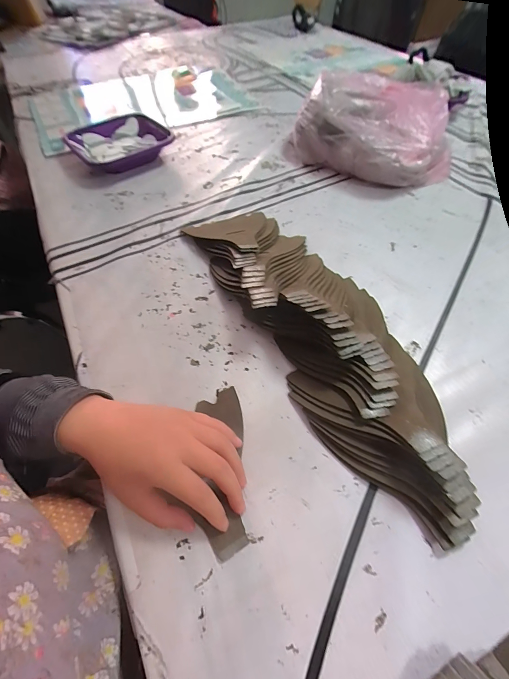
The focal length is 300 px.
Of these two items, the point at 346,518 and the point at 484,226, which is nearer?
the point at 346,518

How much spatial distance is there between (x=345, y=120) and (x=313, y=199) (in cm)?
16.6

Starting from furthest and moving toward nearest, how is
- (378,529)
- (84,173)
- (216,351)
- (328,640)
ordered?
1. (84,173)
2. (216,351)
3. (378,529)
4. (328,640)

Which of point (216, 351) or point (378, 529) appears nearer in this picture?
point (378, 529)

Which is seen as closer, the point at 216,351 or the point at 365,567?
the point at 365,567

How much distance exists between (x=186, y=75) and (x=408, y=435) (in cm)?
138.1

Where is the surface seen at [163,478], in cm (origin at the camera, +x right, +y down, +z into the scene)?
(-7.2, 11.0, 24.0)

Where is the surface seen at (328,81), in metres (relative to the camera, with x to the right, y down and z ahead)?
(0.147, -0.516, 0.607)

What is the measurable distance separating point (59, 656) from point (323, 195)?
649mm

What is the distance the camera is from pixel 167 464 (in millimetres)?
242

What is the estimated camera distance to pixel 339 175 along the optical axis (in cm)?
60.4

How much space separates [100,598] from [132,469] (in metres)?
0.12

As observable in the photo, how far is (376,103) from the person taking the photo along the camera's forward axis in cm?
60.5

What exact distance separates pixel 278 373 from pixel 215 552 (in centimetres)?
18.0

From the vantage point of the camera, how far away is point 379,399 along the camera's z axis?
291 millimetres

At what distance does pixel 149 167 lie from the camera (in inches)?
25.51

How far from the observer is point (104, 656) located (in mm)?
232

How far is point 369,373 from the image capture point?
0.30 meters

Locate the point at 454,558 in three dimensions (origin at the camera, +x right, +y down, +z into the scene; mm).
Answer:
(166, 182, 251)

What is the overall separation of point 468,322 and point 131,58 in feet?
4.78

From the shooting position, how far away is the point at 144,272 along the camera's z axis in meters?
0.45

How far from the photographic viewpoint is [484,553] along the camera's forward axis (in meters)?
0.25

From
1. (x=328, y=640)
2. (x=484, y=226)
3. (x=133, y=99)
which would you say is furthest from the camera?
(x=133, y=99)
